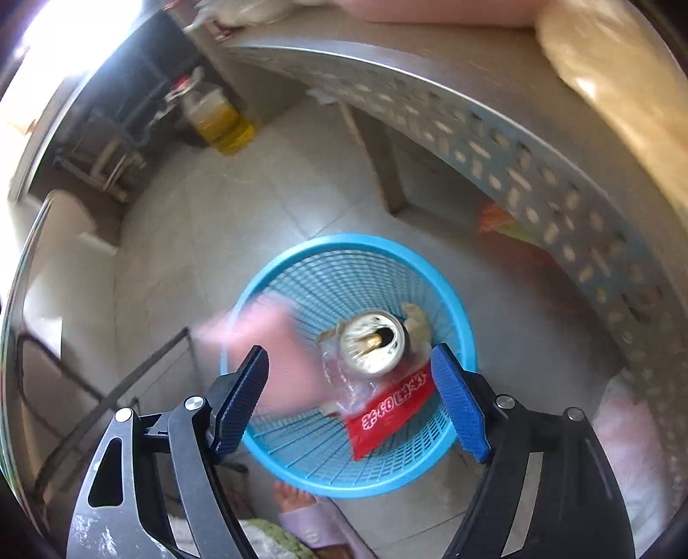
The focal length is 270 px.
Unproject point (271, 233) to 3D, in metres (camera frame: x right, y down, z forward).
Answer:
(-0.188, -0.117, 0.599)

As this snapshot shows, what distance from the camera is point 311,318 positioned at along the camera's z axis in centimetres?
34.4

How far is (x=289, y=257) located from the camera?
0.286 m

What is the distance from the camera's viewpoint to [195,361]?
0.558 m

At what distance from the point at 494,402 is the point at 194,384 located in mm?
673

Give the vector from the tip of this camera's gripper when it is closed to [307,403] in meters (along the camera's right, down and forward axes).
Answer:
(-0.056, 0.114, 0.172)

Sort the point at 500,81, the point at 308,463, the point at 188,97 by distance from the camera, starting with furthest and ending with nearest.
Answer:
the point at 188,97 → the point at 308,463 → the point at 500,81

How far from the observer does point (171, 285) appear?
679mm

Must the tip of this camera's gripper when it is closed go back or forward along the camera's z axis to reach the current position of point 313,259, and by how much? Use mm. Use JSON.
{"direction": "forward", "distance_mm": 172}

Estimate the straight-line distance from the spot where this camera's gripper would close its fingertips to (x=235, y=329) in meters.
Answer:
0.190

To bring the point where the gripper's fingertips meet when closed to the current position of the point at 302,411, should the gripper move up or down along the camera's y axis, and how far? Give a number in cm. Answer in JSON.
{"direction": "down", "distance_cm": 11.9}

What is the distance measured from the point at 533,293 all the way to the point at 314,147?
635 mm

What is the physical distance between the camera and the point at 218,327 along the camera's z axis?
0.564 meters

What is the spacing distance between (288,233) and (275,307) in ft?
1.038

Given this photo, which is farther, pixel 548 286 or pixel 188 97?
pixel 188 97

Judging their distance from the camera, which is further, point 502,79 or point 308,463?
point 308,463

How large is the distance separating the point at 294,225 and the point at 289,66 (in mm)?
372

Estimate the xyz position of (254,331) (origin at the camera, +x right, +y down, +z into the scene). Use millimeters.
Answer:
(-110, 55, 285)

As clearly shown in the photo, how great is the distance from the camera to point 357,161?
58.8 centimetres

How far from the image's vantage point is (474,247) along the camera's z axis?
43.0 cm

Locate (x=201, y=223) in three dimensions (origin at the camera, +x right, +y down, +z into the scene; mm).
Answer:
(-467, -185, 718)

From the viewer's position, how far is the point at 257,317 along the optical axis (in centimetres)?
28.8

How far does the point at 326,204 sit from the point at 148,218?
910mm

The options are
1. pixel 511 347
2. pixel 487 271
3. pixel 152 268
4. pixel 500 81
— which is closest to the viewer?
pixel 500 81

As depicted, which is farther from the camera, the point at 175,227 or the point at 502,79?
the point at 175,227

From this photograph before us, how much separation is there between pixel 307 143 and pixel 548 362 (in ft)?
2.526

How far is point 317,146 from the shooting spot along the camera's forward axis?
65.2cm
